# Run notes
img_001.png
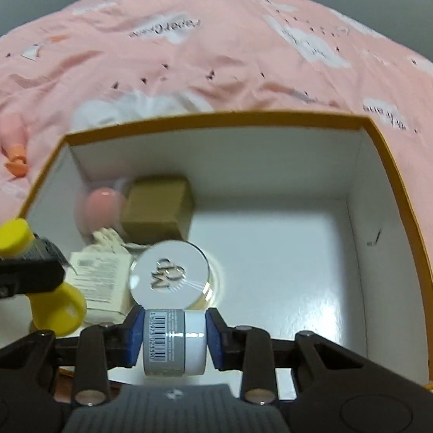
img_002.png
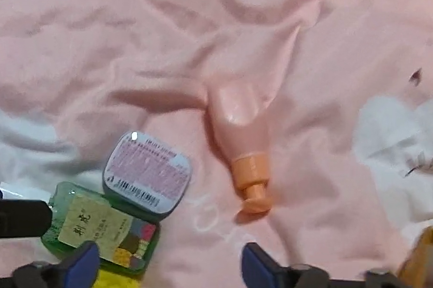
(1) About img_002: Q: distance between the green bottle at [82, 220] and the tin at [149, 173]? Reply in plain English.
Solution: The direct distance between the green bottle at [82, 220] and the tin at [149, 173] works out to 5.8 centimetres.
